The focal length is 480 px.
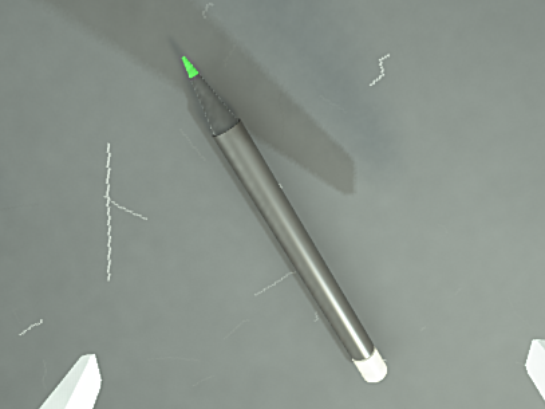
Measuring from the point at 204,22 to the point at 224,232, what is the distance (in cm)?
6.1

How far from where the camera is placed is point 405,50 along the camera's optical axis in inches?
5.07

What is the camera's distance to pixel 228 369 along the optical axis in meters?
0.171

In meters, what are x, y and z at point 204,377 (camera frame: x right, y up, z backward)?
(-0.025, -0.063, -0.172)

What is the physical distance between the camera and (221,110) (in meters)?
0.127

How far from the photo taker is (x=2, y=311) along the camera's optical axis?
15.8cm

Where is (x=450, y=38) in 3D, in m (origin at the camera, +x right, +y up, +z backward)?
(0.047, 0.044, -0.128)

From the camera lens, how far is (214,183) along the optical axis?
14.2 centimetres

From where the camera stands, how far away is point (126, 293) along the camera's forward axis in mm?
156

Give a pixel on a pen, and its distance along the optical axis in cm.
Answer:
(287, 227), 13.9 cm

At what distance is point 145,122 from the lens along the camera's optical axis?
13.4cm

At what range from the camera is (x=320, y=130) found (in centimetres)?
13.7
